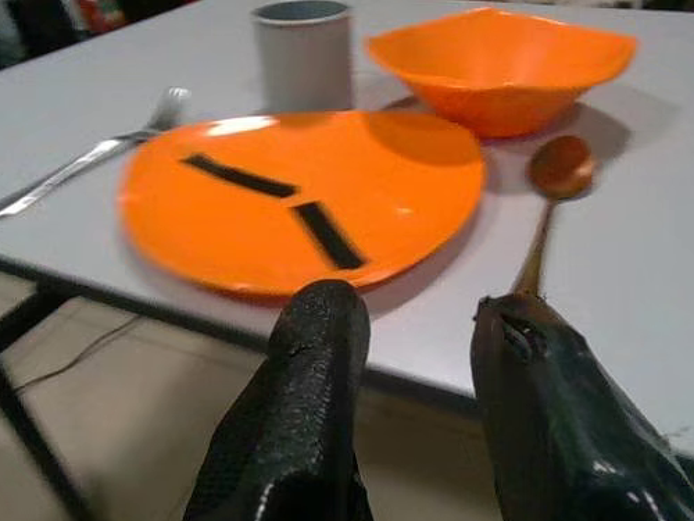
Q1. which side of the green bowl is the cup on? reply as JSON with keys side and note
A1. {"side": "left", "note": "the bowl is orange, not green"}

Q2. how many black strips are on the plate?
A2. There are two black strips on the plate.

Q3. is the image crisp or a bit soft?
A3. It's a bit soft, with fine detail slightly blurred.

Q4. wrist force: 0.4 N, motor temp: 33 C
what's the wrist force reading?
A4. The wrist force reads 0.4 N.

Q5. Please estimate how far pixel (260, 250) lies from the spoon at (558, 188). I need it in centimetres. Leave out the unit.
A5. 19.6

